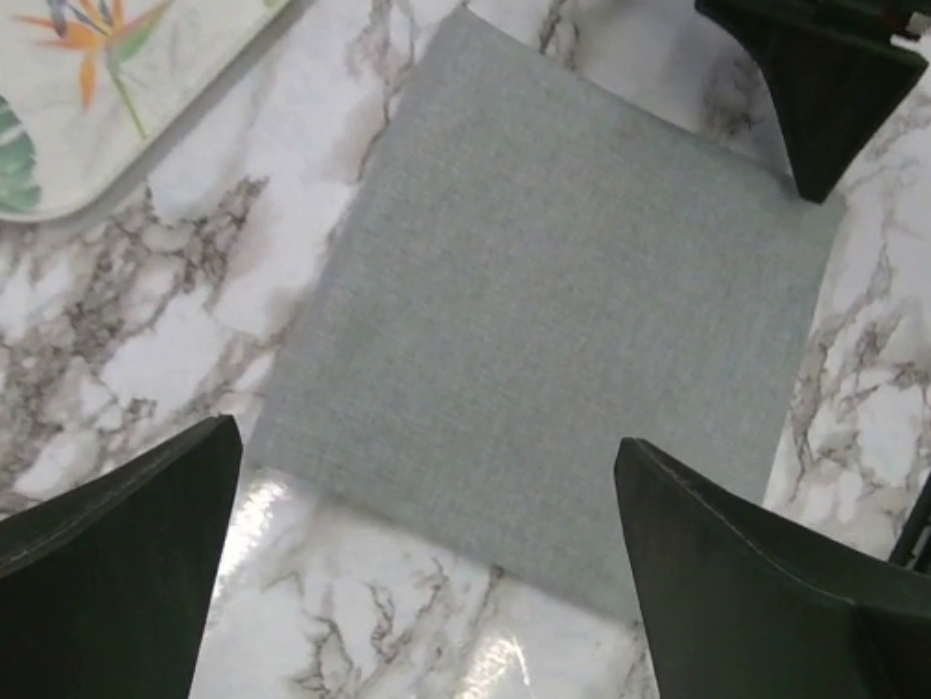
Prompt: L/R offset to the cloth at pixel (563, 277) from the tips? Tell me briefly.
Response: Should be 6.5 cm right.

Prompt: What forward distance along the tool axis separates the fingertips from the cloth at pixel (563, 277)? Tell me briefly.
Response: Roughly 19.3 cm ahead of the tips.

